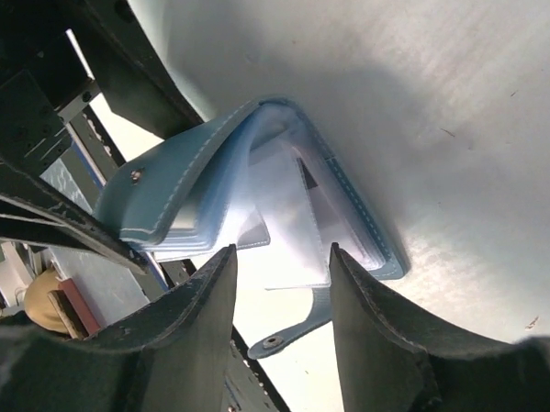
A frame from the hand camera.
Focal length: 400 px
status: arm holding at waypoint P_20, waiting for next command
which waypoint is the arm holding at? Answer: the arm is holding at waypoint P_20.
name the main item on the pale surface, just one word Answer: pouch
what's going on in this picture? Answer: dark gripper fingers are reaching toward a blue-grey pouch with clear plastic sleeves and a snap strap on a pale surface.
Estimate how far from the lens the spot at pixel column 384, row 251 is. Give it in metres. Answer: around 0.162 m
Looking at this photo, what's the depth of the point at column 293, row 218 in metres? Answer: around 0.161 m
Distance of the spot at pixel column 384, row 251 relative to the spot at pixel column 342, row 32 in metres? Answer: around 0.086 m
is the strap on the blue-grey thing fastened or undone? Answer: undone
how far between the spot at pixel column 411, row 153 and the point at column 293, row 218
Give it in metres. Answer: around 0.052 m
